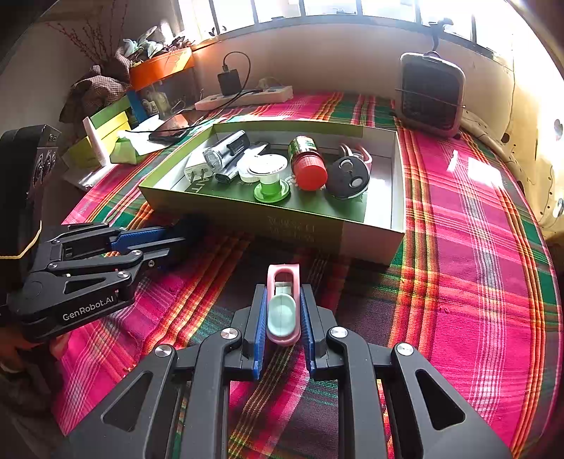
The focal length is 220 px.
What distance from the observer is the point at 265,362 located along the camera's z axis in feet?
0.358

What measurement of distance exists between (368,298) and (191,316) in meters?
0.118

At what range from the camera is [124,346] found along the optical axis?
0.387 ft

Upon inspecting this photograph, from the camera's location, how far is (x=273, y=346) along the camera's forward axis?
0.115 m

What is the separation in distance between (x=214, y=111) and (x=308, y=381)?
21.71 inches

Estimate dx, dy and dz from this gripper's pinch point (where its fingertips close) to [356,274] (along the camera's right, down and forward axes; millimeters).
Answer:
(49, -12, 7)

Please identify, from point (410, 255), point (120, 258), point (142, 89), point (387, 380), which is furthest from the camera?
point (142, 89)

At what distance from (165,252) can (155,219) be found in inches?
3.59

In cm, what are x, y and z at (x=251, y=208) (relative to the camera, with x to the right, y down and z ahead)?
(-1.9, -1.9, 14.4)

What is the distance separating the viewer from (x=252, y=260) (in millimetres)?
156

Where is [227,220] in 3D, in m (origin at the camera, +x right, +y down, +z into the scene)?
(-0.042, -0.013, 0.167)

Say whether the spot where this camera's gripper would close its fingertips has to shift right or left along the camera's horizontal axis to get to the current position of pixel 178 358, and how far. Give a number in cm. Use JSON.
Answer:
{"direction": "left", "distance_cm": 3.9}

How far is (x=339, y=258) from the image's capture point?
145 millimetres

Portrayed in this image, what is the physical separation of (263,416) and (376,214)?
0.538ft

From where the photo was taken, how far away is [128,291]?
96 mm

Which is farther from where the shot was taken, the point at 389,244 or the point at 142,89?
the point at 142,89

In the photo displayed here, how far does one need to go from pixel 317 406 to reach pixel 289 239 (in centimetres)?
11.2

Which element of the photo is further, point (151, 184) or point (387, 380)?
point (151, 184)

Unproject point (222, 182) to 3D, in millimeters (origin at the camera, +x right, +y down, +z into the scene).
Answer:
(-63, -59, 224)

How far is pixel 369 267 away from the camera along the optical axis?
138 millimetres

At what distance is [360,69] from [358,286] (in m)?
0.514

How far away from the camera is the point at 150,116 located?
54.0 cm

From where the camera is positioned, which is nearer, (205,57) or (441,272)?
(441,272)

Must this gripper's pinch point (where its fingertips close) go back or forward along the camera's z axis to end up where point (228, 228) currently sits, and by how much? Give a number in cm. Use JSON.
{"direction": "forward", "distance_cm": 4.7}

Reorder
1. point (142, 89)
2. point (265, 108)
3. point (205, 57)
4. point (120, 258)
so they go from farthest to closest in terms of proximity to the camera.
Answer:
point (205, 57) > point (142, 89) > point (265, 108) > point (120, 258)

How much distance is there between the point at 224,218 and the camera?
166mm

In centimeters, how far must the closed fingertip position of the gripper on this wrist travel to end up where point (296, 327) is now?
3.1
